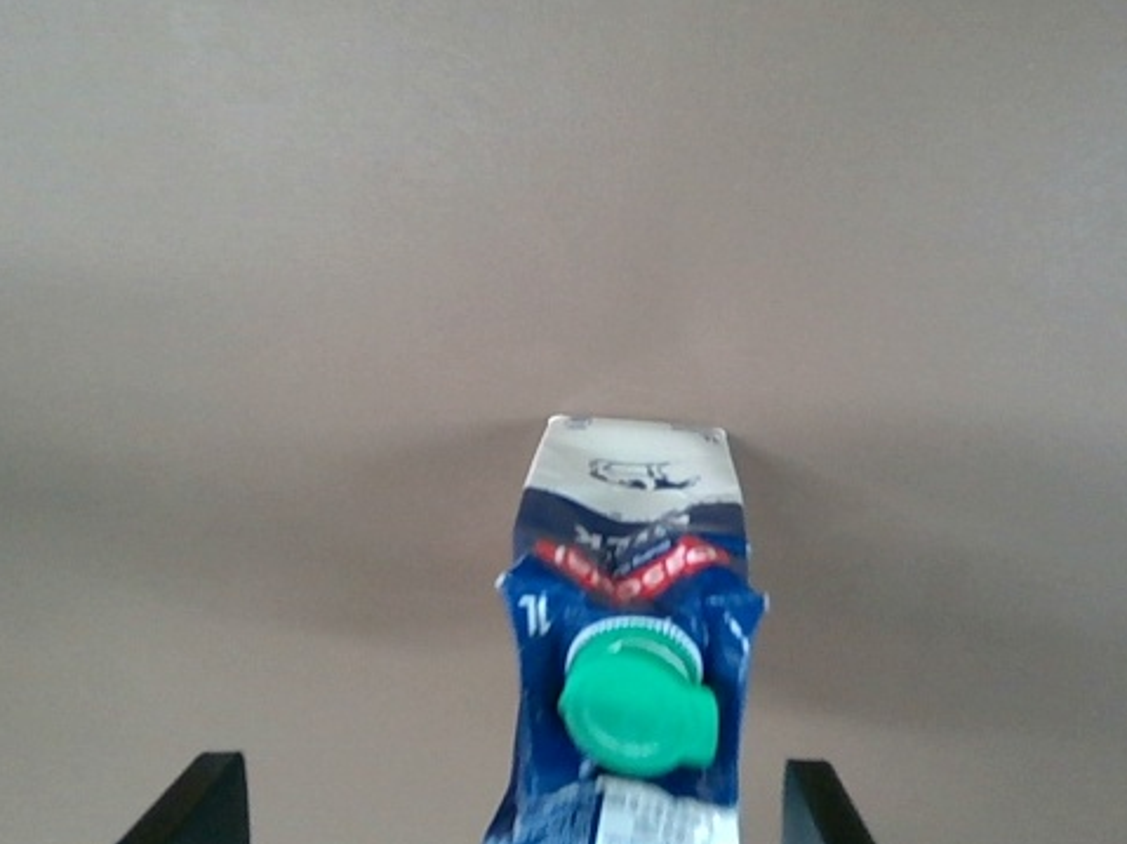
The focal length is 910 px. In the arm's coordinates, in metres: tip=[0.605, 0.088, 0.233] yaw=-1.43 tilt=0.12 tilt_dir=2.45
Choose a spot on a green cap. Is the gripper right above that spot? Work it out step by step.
Green cap: at (638, 711)
Where the gripper would land: (555, 664)
Offset right in the picture ≈ 0.019 m
Offset up in the picture ≈ -0.006 m
Picture right, in the arm's axes = (cos(yaw), sin(yaw)) = (cos(-1.43), sin(-1.43)) = (0.140, -0.990)
Picture up, in the arm's axes = (-sin(yaw), cos(yaw)) = (0.990, 0.140)
Move = offset right · picture right + offset up · picture up = 0.019 · (0.140, -0.990) + (-0.006) · (0.990, 0.140) = (-0.003, -0.020) m
Target = tip + move = (0.605, 0.088) + (-0.003, -0.020) = (0.602, 0.068) m
Length of the move = √((-0.003)² + (-0.020)²) = 0.02022 m
Lined up (within 0.02 m)? 0.02022 ≥ 0.02, so no
